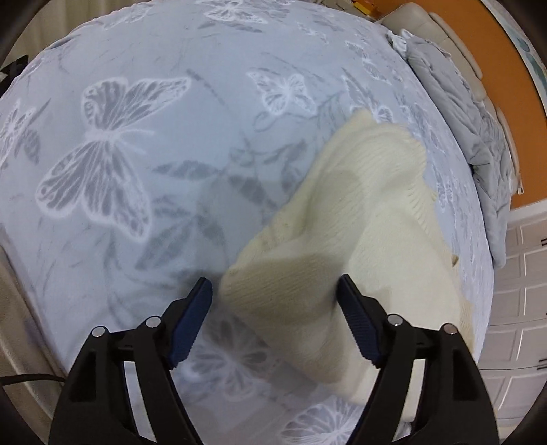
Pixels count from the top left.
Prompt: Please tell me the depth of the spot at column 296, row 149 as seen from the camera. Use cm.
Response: around 16.1 centimetres

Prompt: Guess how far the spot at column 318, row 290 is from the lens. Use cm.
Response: around 11.2 centimetres

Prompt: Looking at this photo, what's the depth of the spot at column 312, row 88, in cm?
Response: around 19.0 centimetres

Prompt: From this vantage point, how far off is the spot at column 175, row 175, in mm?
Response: around 119 millimetres

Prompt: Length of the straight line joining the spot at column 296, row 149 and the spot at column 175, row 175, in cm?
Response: around 9.4 centimetres

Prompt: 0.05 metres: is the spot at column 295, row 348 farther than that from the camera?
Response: yes

